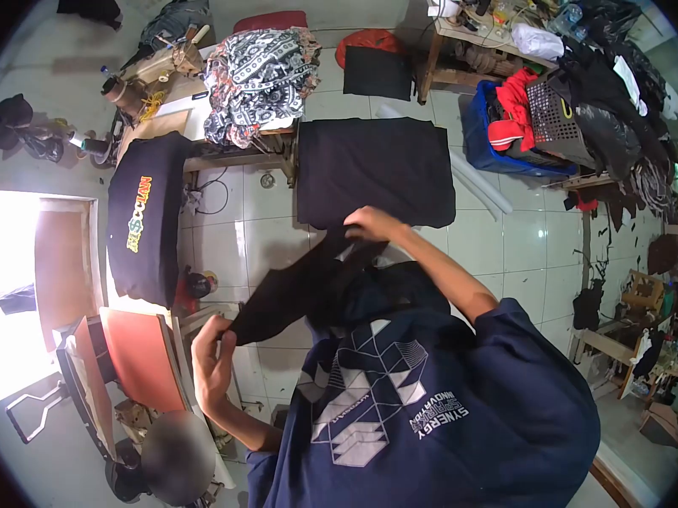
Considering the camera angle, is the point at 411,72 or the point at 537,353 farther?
the point at 411,72

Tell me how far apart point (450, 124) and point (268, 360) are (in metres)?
1.95

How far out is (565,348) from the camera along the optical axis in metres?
1.51

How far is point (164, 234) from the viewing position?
728 millimetres

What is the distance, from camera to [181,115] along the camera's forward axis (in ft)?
2.48

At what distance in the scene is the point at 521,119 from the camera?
82.3 centimetres

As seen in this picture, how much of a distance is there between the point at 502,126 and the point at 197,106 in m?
1.33

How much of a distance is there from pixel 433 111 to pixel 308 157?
3.355 feet

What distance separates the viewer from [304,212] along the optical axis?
957 mm

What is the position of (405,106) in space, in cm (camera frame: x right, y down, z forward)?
(39.9, -90.0, 136.3)

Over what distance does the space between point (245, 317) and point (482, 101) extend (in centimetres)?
142.3

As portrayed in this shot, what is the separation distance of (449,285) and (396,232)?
6.28 inches

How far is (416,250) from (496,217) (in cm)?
126.7

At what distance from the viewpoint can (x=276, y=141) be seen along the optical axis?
3.592ft

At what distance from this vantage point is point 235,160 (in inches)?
48.04

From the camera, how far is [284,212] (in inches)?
58.66

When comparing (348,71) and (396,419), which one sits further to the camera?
(348,71)

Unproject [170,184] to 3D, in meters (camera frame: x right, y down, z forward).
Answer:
(-0.566, -0.232, 0.714)

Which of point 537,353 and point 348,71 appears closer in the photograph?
point 537,353

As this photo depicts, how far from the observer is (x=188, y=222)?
5.032 feet

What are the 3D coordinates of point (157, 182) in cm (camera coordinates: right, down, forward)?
(-62.8, -24.6, 71.4)
